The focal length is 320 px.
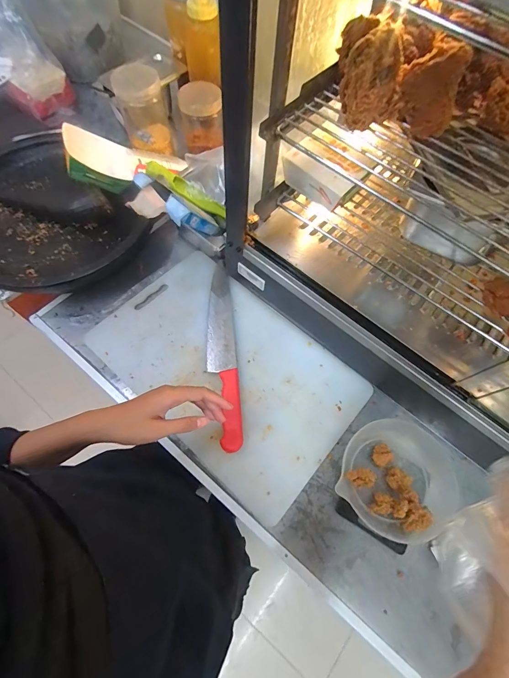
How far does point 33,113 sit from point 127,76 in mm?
316

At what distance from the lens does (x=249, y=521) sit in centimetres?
46.7

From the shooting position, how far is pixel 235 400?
1.727ft

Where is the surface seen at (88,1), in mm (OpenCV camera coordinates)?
(-426, -867, 822)

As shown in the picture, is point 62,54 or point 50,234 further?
point 62,54

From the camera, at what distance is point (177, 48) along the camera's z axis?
713mm

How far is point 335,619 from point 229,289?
1179mm

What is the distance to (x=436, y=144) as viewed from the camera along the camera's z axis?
1.281 ft

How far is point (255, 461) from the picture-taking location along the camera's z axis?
19.46 inches

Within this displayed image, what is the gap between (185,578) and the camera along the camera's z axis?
29.5cm

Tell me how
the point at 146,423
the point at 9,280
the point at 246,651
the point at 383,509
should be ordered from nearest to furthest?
the point at 146,423 → the point at 383,509 → the point at 9,280 → the point at 246,651

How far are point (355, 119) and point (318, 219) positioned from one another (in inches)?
7.52

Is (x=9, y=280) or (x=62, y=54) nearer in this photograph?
(x=9, y=280)

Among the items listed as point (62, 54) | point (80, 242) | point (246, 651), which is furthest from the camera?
point (246, 651)

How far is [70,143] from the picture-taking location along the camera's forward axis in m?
0.579

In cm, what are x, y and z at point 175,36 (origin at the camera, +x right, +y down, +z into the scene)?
(-17.0, -65.2, 68.9)

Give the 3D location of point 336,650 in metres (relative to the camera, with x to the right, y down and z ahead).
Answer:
(0.256, 0.980, 1.006)

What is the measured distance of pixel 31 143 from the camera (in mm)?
652

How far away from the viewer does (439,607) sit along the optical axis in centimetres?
42.4

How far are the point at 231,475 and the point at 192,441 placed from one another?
7.9 centimetres

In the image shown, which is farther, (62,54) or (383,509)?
(62,54)

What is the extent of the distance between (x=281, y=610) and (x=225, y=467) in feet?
3.621

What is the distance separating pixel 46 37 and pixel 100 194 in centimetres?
47.8
